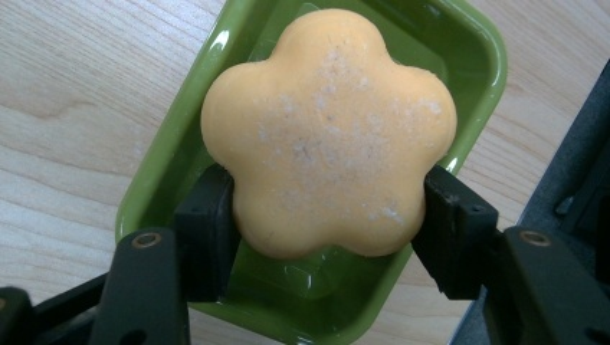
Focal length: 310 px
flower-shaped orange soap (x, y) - <327, 132>
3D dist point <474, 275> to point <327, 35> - 0.063 m
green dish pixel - <475, 65>
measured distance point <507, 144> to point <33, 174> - 0.205 m
